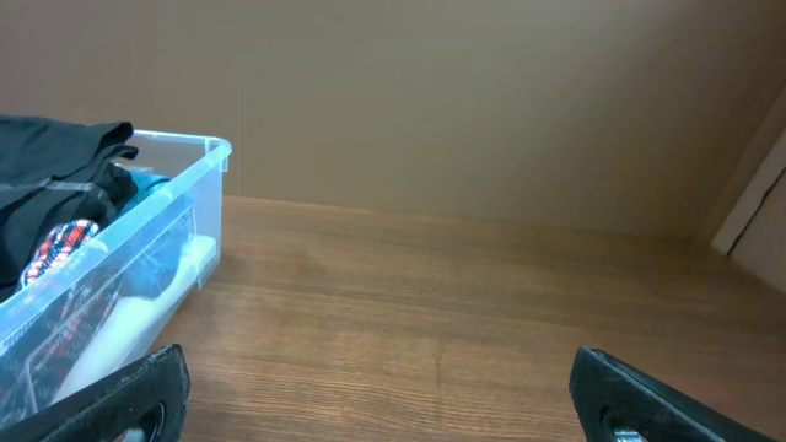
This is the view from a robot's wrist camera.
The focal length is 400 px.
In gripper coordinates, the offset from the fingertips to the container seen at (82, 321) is 18.8 cm to the left, 8.6 cm down and 12.1 cm forward.
